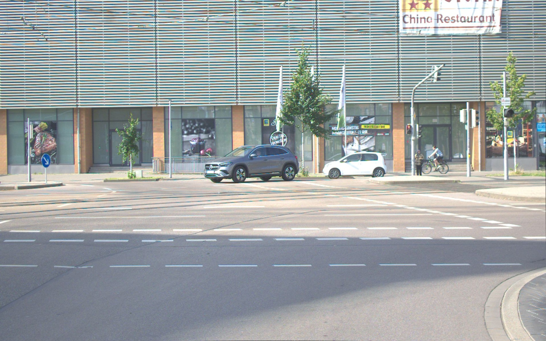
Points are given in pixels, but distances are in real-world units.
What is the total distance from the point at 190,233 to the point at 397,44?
49.7 m

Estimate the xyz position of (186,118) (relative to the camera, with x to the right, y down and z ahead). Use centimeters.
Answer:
(-574, -323, 6568)

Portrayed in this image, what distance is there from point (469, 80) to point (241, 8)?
15866 millimetres

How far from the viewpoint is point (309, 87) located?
2203 inches

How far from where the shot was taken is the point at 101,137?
223ft

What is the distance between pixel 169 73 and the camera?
213 ft

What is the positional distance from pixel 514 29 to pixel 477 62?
327 cm

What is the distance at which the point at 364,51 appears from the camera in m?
64.3

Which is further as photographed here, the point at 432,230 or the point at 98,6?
the point at 98,6

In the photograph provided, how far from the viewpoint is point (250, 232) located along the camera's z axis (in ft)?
54.0

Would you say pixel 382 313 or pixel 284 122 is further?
pixel 284 122

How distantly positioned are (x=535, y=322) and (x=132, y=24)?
58949mm

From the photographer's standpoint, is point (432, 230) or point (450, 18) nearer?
point (432, 230)

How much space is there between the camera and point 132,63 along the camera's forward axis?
65126 millimetres

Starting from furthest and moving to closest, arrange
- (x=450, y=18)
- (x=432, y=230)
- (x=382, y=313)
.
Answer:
(x=450, y=18) → (x=432, y=230) → (x=382, y=313)

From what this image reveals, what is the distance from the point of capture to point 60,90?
6541 centimetres

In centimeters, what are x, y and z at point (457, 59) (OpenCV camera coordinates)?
(1226, -704, 6408)

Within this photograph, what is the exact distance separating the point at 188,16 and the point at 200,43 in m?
2.02

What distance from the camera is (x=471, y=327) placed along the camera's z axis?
8.34 meters

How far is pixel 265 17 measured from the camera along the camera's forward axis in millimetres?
64722

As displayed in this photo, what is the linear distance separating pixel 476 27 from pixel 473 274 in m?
54.4

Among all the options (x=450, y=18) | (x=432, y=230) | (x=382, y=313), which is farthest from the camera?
(x=450, y=18)

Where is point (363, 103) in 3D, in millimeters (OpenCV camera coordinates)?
(6170, -4233, 65127)
